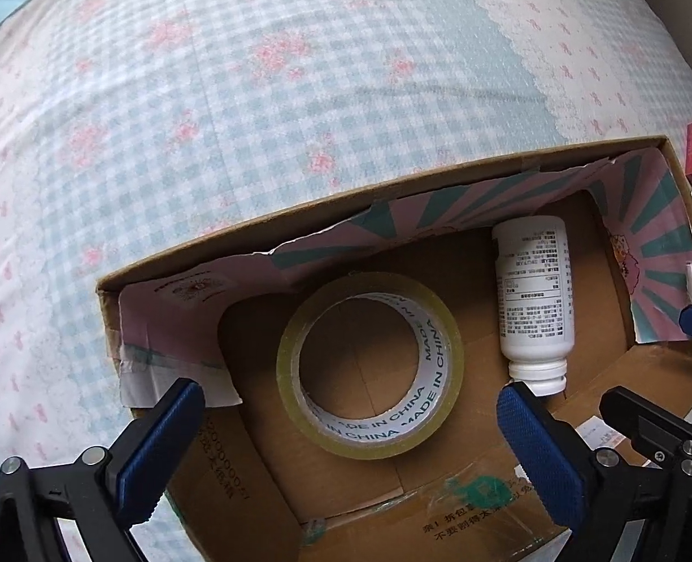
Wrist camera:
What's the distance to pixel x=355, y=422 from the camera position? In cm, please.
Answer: roughly 18.8 cm
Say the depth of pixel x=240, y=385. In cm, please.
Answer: roughly 19.0 cm
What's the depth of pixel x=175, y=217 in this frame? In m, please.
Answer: roughly 0.201 m
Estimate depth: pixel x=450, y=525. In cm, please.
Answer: roughly 13.9 cm
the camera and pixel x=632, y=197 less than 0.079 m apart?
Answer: nope
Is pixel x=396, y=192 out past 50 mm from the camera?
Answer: yep
